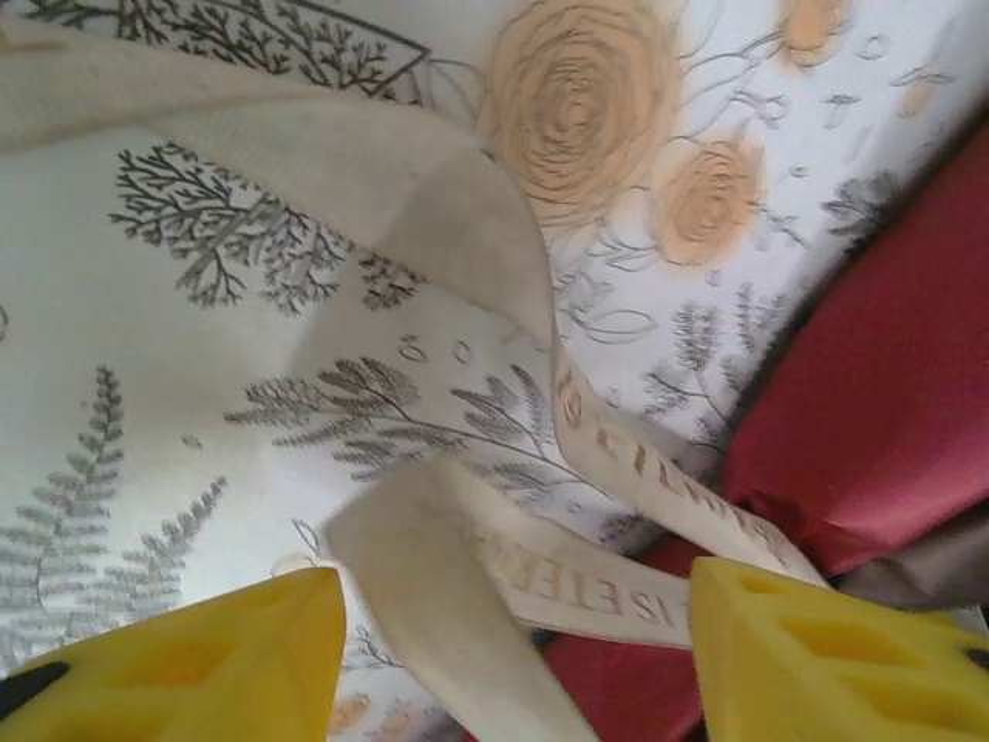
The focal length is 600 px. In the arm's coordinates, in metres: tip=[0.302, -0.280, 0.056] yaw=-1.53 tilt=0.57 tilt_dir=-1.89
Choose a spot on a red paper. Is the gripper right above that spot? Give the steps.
Red paper: at (881, 387)
Spot straight below the gripper: (461, 520)
Error right in the image ≈ 0.115 m
Error up in the image ≈ -0.012 m, ignoring height (the point only appears above the landing spot because of the viewpoint)
Image right, in the arm's axes = (cos(yaw), sin(yaw)) = (cos(-1.53), sin(-1.53)) = (0.041, -0.999)
Image up, in the arm's axes = (-sin(yaw), cos(yaw)) = (0.999, 0.041)
Move = error right × image right + error up × image up = 0.115 × (0.041, -0.999) + (-0.012) × (0.999, 0.041) = (-0.007, -0.115) m
Target = tip + move = (0.302, -0.280) + (-0.007, -0.115) = (0.295, -0.395) m
Length of the move = √((-0.007)² + (-0.115)²) = 0.115 m
Lined up (within 0.02 m)? 0.115 ≥ 0.02, so no
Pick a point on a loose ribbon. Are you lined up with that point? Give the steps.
Loose ribbon: at (464, 209)
Spot straight below the gripper: (461, 520)
Error right in the image ≈ 0.015 m
Error up in the image ≈ 0.046 m
Image right, in the arm's axes = (cos(yaw), sin(yaw)) = (cos(-1.53), sin(-1.53)) = (0.041, -0.999)
Image up, in the arm's axes = (-sin(yaw), cos(yaw)) = (0.999, 0.041)
Move = error right × image right + error up × image up = 0.015 × (0.041, -0.999) + 0.046 × (0.999, 0.041) = (0.047, -0.013) m
Target = tip + move = (0.302, -0.280) + (0.047, -0.013) = (0.349, -0.293) m
Length of the move = √(0.047² + (-0.013)²) = 0.049 m
Lined up (within 0.02 m)? 0.049 ≥ 0.02, so no
